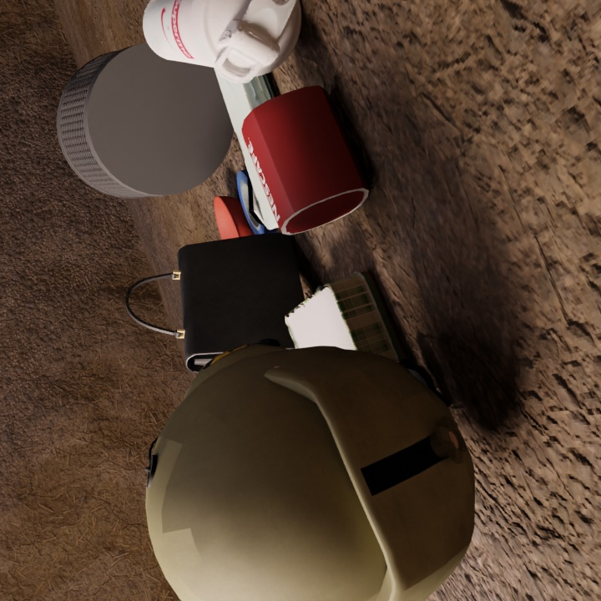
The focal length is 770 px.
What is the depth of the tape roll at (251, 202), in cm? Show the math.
Opposite edges: (236, 173), (266, 233)
Physical size ≈ 8.8 cm
Size in the image = sqrt((266 - 236)^2 + (233 - 173)^2) = 67 px
Depth = focal length * physical size / size in the image = 770 * 8.8 / 67 = 101.1 cm
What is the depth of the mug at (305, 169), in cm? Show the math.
Opposite edges: (274, 97), (329, 223)
Physical size ≈ 12.1 cm
Size in the image = sqrt((329 - 274)^2 + (223 - 97)^2) = 137 px
Depth = focal length * physical size / size in the image = 770 * 12.1 / 137 = 68.0 cm
